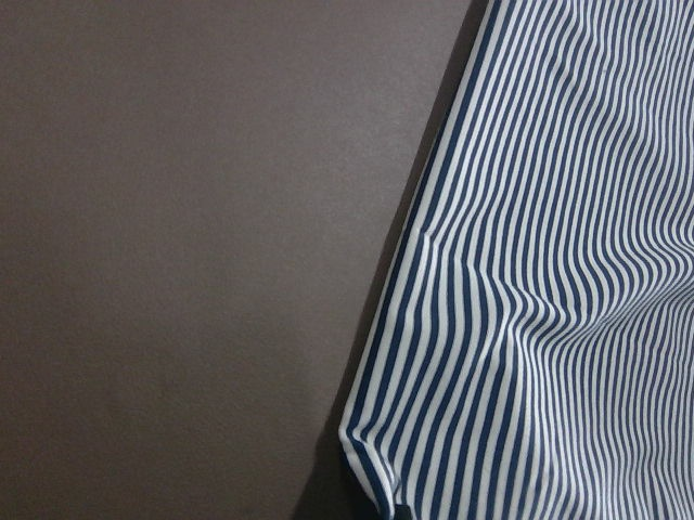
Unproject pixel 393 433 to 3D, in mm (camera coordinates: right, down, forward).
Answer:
(15, 57, 169)

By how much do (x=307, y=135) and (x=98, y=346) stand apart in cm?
9.1

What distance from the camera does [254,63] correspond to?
163 mm

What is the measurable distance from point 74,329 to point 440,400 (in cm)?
11.8

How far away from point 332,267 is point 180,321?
0.170 ft

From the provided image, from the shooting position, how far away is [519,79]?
22.4 centimetres

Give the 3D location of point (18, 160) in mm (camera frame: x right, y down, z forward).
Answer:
(-83, -26, 127)

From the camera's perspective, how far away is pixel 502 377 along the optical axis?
18.5 centimetres

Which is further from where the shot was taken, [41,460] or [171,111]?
[171,111]

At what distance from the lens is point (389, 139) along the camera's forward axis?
0.19 meters

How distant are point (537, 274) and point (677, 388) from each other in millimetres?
115

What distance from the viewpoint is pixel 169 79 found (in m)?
0.15

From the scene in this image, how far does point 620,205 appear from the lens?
0.822ft

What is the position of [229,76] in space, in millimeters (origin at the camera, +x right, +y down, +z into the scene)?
(-37, -59, 158)

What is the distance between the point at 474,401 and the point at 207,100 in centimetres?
13.6

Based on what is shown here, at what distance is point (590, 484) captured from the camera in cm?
20.7

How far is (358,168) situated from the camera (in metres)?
0.18

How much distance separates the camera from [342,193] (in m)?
0.17

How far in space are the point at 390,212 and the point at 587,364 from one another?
0.12 m

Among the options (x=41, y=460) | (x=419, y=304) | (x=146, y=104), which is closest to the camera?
(x=41, y=460)

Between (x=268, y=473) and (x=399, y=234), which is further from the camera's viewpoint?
(x=399, y=234)

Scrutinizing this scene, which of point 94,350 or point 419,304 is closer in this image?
point 94,350

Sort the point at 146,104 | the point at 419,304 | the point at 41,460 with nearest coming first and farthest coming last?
the point at 41,460 < the point at 146,104 < the point at 419,304
